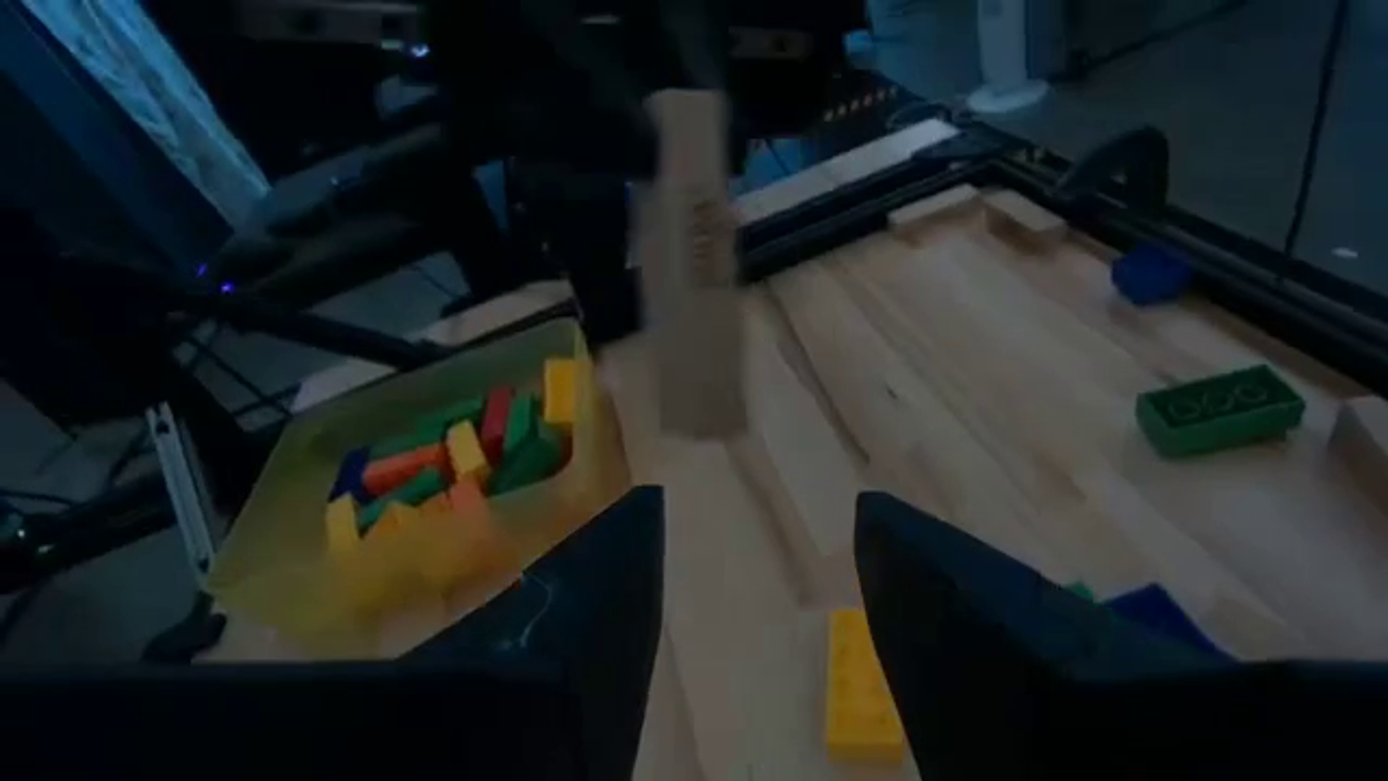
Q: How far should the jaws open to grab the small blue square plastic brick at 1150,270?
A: 41 mm
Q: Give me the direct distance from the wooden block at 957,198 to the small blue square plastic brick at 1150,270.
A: 193 mm
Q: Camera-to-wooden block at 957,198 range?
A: 610 mm
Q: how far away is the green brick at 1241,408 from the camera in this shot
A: 356 mm
